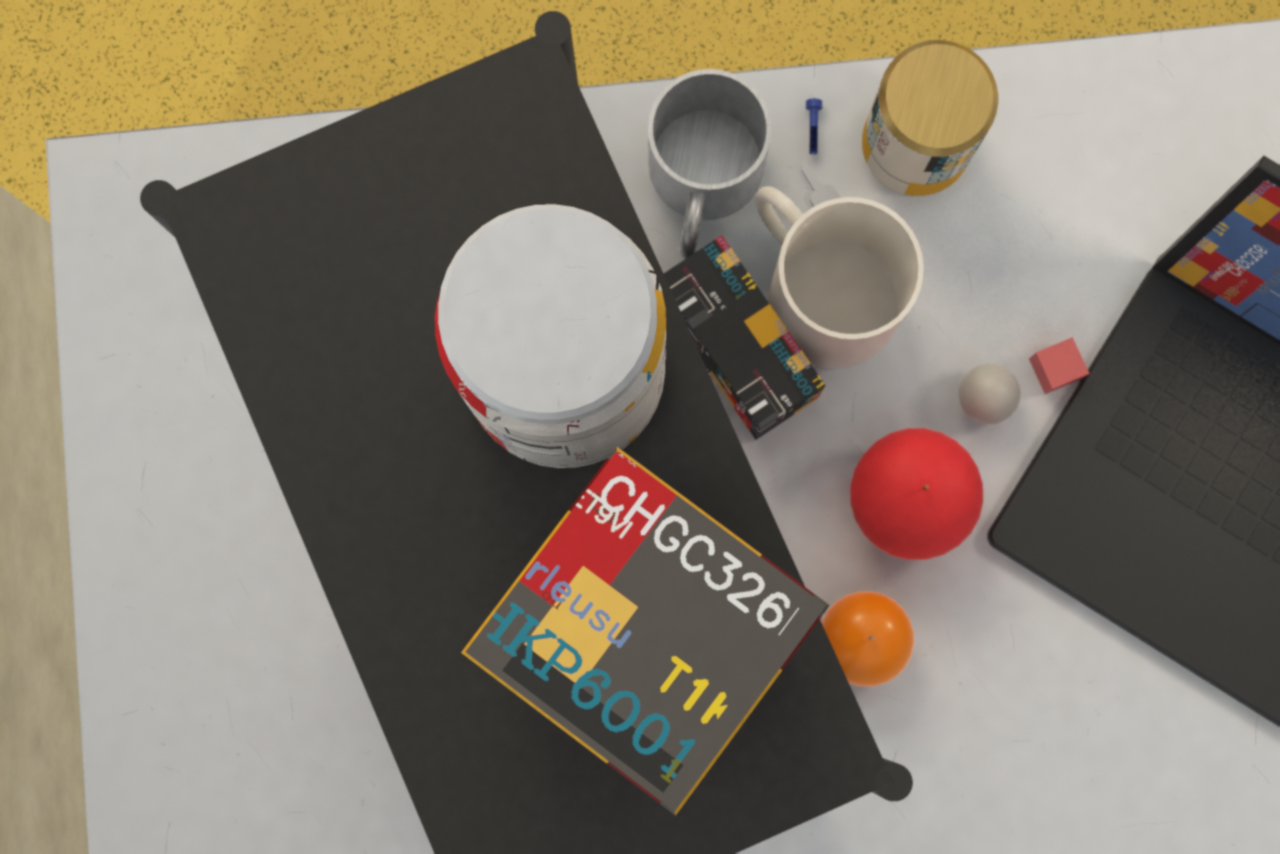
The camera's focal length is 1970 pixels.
Estimate the distance that separates the mug at (841, 275) and the bolt at (813, 125). 0.3 ft
Which one is more in the foreground, the ball at (989, 393) or the box at (645, 630)? the box
From where this photo was taken, how far away is the mug at (841, 275)? 4.3 ft
How far is the box at (645, 630) located from the ball at (989, 393)? 2.5 ft
Figure out whether the bolt at (813, 125) or the spot at pixel (493, 846) is nearer the camera. the spot at pixel (493, 846)
What's the range from the camera to the spot at pixel (854, 57)? 6.6 ft
What's the camera depth reading for the spot at pixel (403, 8)? 6.6 ft
Check the photo: how much farther is the spot at pixel (828, 629) than the spot at pixel (798, 662)? 1.7 ft
